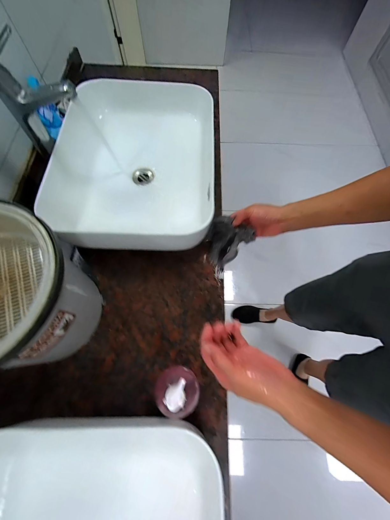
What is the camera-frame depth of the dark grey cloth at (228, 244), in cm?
55.4
